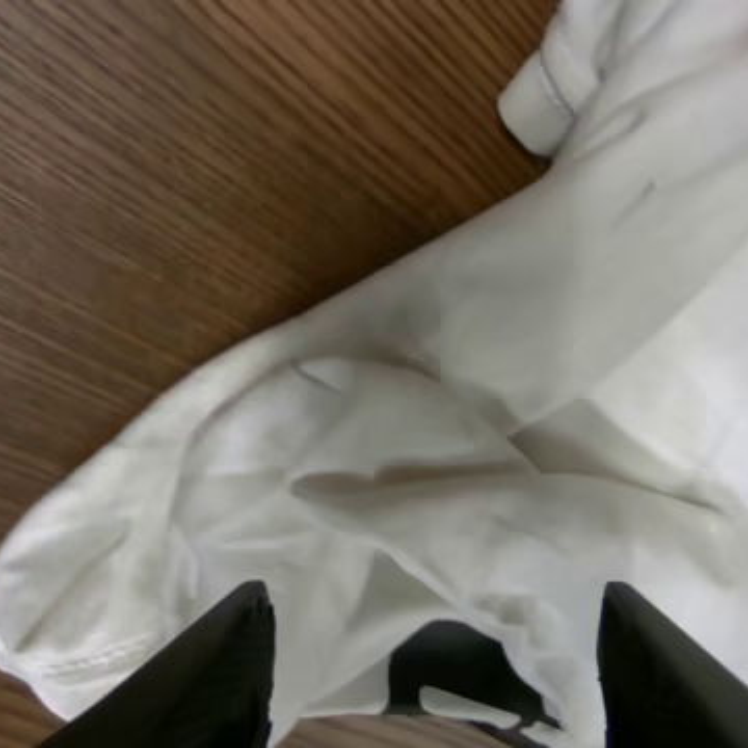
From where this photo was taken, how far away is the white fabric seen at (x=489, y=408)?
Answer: roughly 163 millimeters
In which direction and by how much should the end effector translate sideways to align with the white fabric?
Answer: right: 12 millimeters
